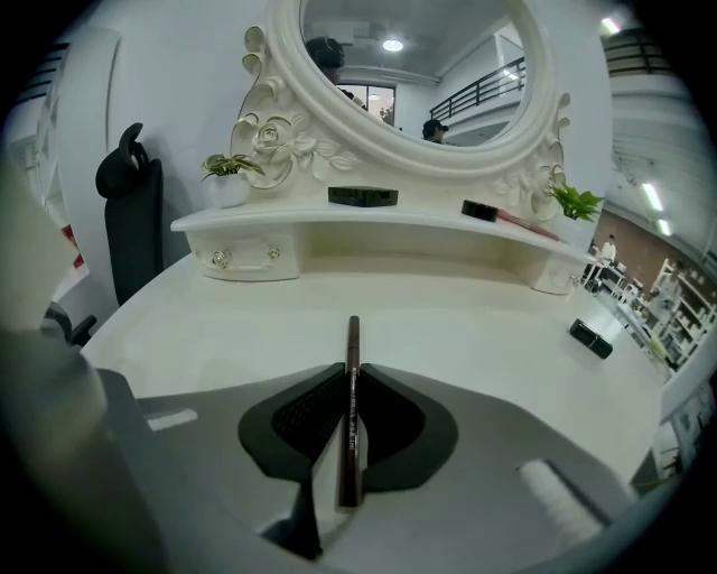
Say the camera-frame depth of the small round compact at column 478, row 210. 18.1 centimetres
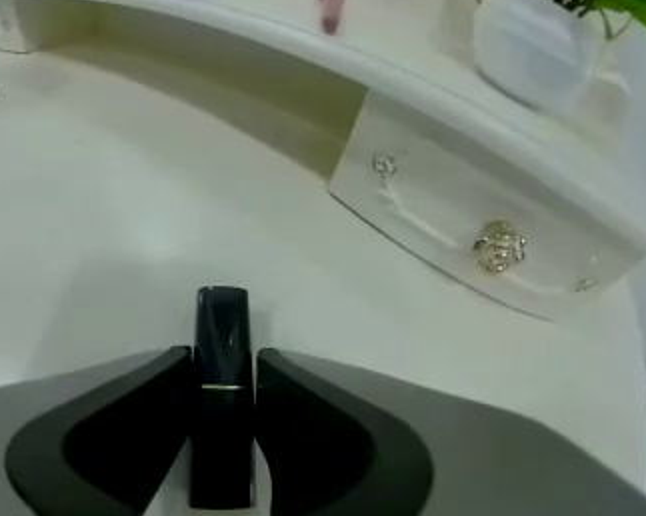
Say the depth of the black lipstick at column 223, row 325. 10.9 centimetres
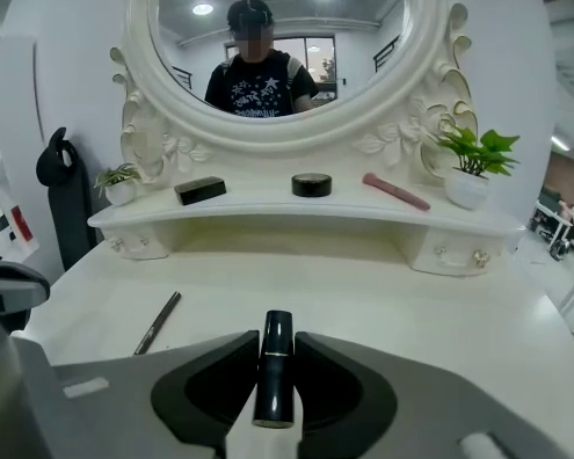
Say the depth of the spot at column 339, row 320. 15.8 centimetres
